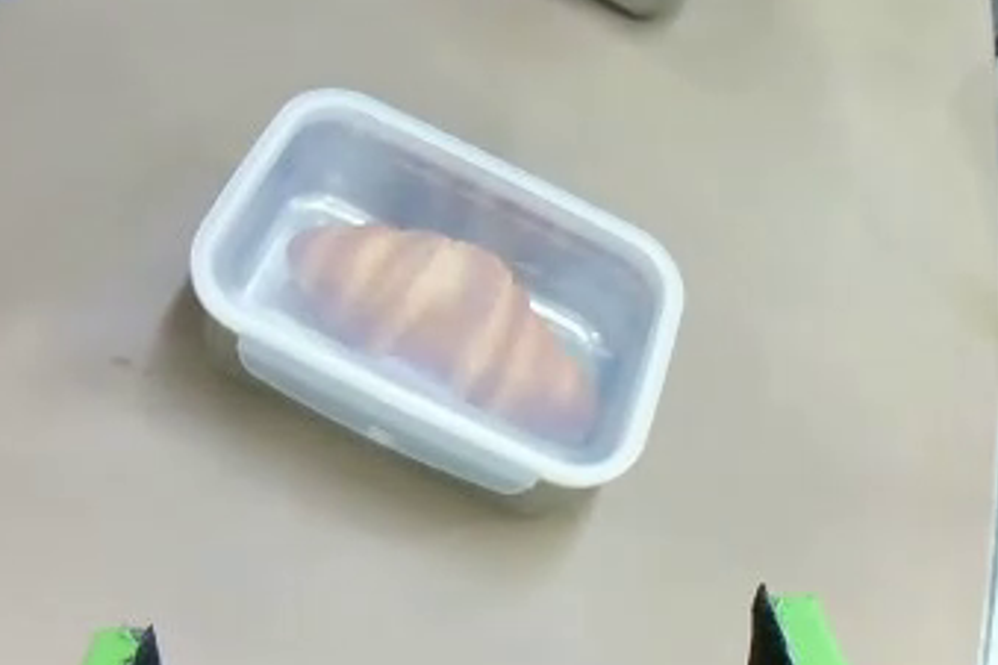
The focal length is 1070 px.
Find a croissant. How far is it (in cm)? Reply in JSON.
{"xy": [431, 313], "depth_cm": 44.1}
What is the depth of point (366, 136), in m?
0.46
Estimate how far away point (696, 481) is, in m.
0.48
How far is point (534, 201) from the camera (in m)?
0.46
